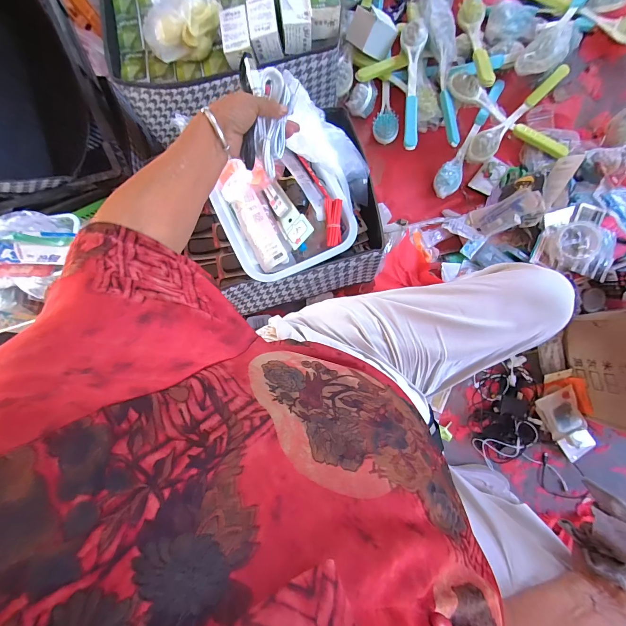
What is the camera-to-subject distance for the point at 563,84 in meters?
0.82

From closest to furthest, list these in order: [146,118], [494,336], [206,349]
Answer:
[206,349] < [494,336] < [146,118]

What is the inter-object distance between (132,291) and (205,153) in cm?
21.2

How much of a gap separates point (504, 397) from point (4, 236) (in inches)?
45.26

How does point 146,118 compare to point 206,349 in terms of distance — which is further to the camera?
point 146,118

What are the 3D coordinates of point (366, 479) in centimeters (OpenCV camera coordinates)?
(3.3, 10.4, 18.7)

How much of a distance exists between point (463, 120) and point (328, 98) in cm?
39.6

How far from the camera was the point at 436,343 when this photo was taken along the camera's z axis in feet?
1.24

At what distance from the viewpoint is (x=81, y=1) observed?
833 mm

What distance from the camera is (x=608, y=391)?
2.198 feet

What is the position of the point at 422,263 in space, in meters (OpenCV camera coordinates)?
(0.285, -0.129, 0.781)

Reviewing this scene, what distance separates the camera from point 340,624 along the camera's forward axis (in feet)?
0.35

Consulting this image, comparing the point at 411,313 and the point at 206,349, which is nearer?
the point at 206,349

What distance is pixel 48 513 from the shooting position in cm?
9.1

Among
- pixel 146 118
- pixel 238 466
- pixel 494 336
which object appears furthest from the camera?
pixel 146 118

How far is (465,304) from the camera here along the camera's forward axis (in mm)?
371

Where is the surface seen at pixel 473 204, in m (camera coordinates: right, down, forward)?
(0.430, -0.291, 0.806)

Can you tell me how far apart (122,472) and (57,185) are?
813 mm

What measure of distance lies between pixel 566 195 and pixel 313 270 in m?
0.68

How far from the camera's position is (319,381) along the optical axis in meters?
0.23

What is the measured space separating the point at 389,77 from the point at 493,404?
0.92 meters

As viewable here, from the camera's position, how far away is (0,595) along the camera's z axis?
76mm

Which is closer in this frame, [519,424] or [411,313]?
[411,313]
